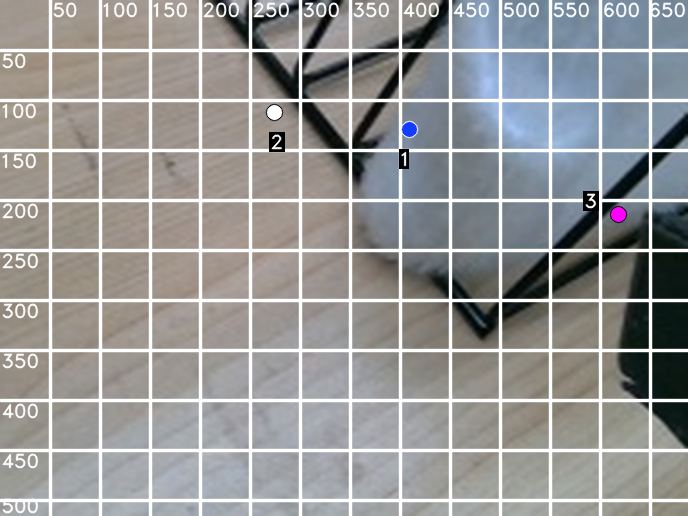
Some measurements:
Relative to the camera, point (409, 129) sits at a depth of 19 centimeters.
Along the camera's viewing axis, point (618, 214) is 22 centimeters out.
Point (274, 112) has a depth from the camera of 23 centimeters.
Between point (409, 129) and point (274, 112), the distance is 6 centimeters.
